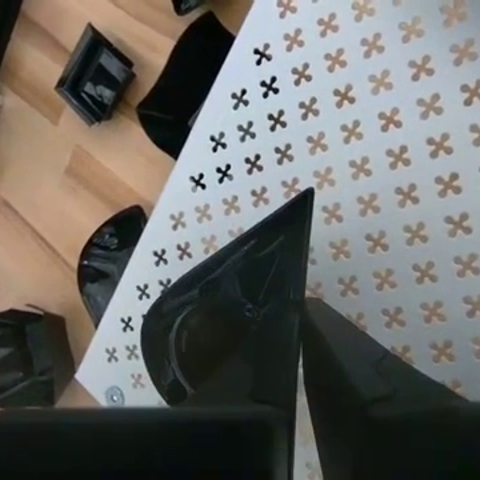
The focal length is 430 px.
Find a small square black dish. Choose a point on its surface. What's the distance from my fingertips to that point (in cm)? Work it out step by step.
Where the fingertips would meet: at (300, 317), depth ≈ 10.9 cm
Small square black dish: at (98, 75), depth ≈ 33.8 cm
Ahead = object depth - fingertip depth = 33.8 - 10.9 = 22.9 cm
Right of the fingertips ≈ -13.6 cm
Down from the fingertips ≈ -15.0 cm
Straight-line distance = sqrt(ahead^2 + right^2 + down^2) = sqrt(22.9^2 + (-13.6)^2 + (-15.0)^2) = 30.6 cm
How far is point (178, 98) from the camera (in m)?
0.286
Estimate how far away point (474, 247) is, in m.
0.114
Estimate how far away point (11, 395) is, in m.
0.363
